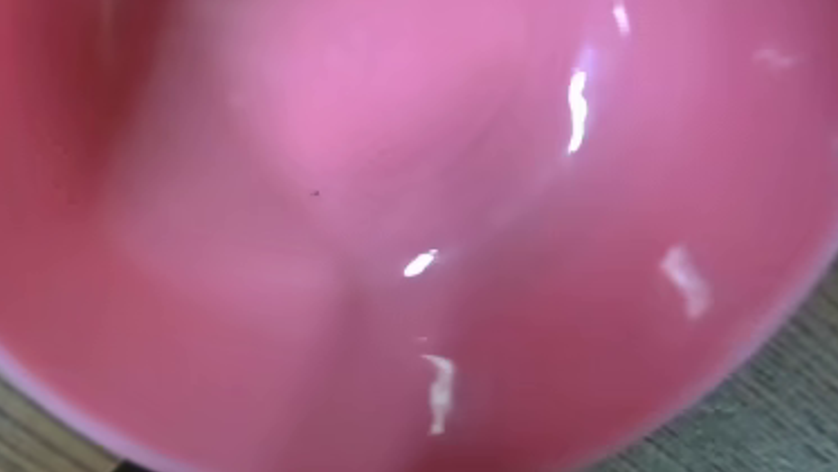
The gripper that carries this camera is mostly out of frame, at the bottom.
For the fingertips to meet the pink scoop seen at column 365, row 135, what sideways, vertical and forward/back shift is required? Reply in plain English.
Move the gripper 6 millimeters right, 42 millimeters up and 8 millimeters forward.
